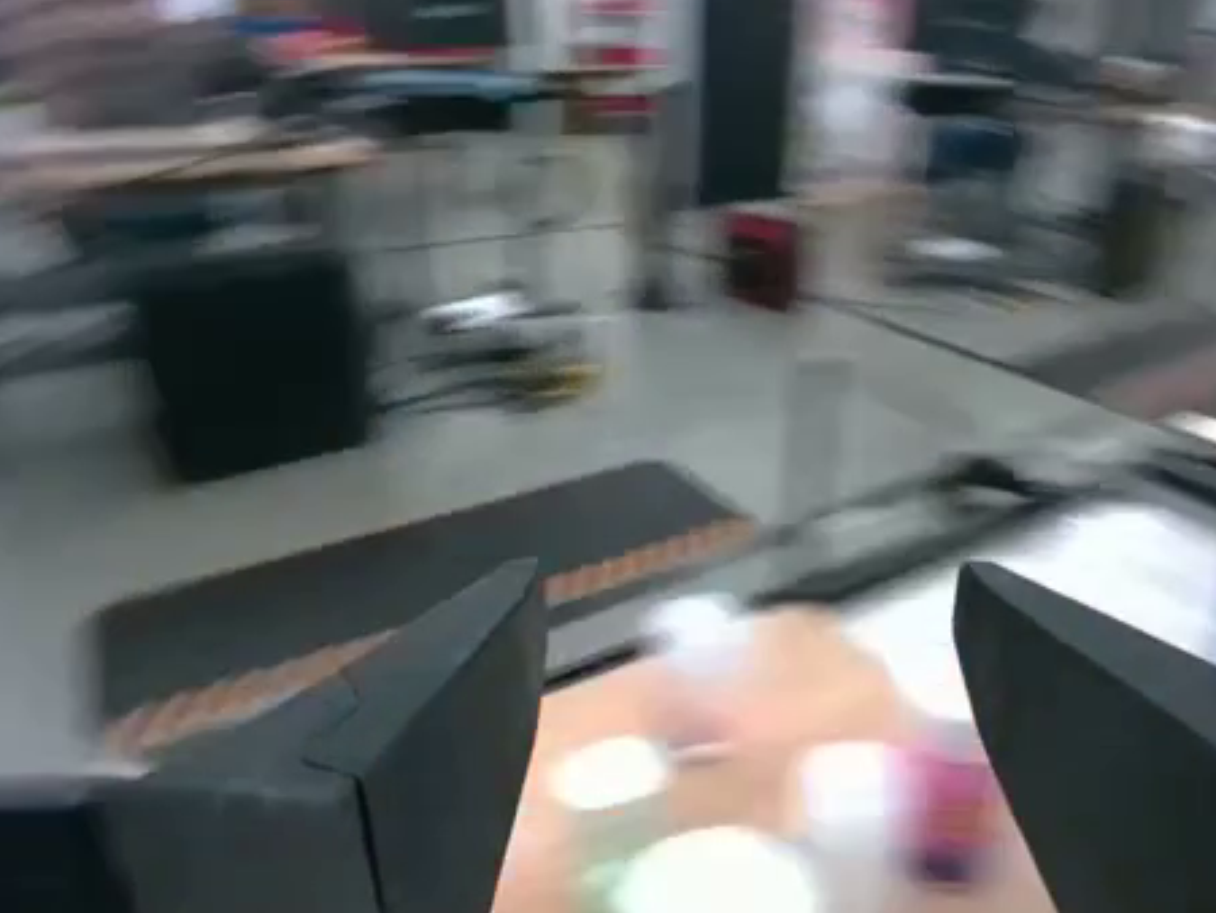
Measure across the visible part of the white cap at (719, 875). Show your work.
Physical size: about 5.0 cm
Opposite edges: (625, 875), (812, 875)
Size in the image = 812 - 625 = 187 px
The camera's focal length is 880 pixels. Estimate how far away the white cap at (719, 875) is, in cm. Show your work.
Depth = focal length * physical size / size in the image = 880 * 5.0 / 187 = 23.5 cm
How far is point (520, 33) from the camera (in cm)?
342.0
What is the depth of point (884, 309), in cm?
395.9
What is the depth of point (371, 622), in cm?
185.0
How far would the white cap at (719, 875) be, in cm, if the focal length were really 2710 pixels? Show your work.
Depth = focal length * physical size / size in the image = 2710 * 5.0 / 187 = 72.5 cm
